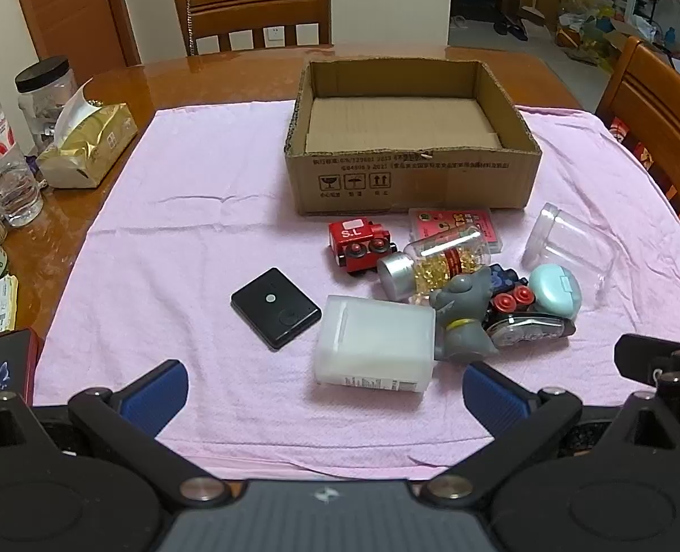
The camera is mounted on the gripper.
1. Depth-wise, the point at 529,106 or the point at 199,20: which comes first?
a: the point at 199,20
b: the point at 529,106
b
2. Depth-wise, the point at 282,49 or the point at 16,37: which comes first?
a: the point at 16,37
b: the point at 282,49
b
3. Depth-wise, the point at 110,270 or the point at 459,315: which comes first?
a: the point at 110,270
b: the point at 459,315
b
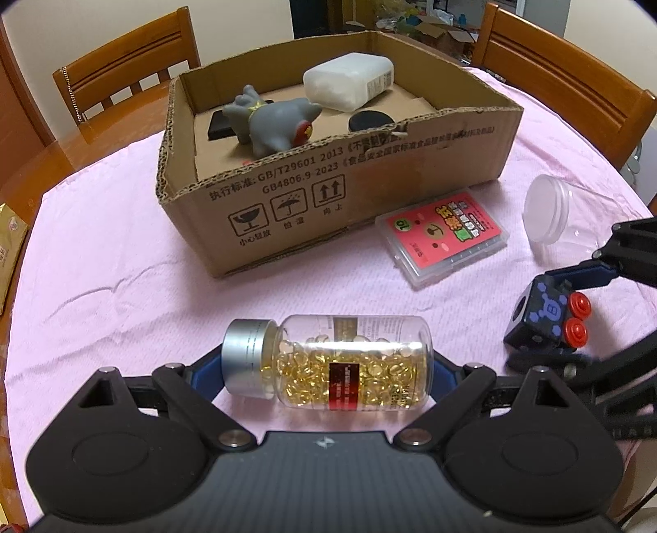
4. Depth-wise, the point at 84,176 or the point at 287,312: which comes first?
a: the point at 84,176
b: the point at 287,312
b
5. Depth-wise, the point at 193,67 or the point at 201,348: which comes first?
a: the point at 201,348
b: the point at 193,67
a
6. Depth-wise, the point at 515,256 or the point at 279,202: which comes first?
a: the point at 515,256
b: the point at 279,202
b
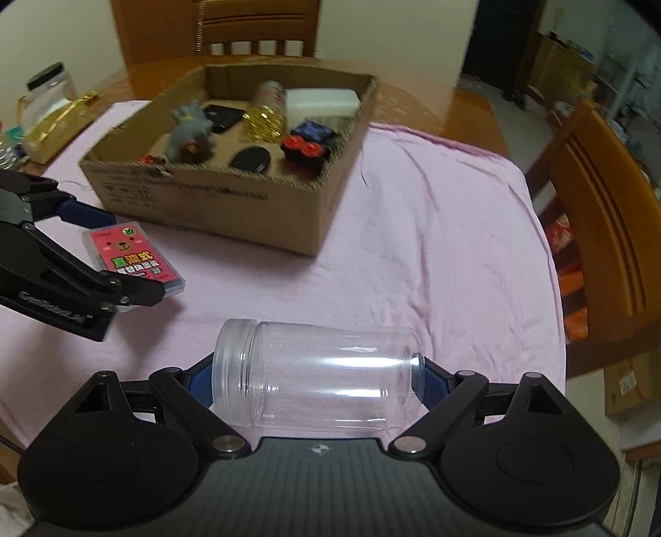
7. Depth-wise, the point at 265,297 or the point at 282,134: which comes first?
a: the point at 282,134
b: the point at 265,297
b
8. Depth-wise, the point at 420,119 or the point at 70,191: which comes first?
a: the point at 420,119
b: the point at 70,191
b
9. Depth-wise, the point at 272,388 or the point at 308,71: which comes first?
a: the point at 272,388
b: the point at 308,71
a
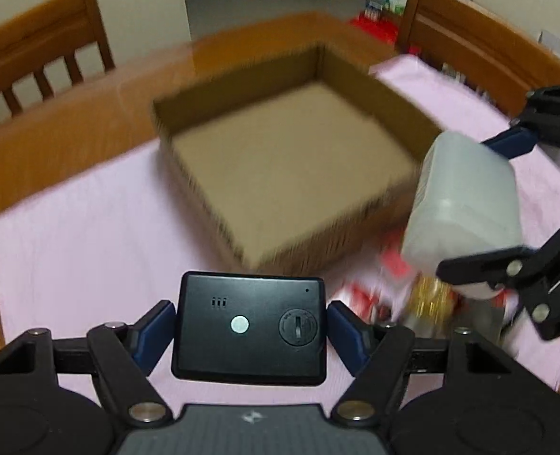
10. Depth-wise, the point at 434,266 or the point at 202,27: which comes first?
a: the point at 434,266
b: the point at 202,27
a
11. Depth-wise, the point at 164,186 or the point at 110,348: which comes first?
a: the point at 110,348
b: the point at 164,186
a
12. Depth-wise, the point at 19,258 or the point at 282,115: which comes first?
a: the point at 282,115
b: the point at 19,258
b
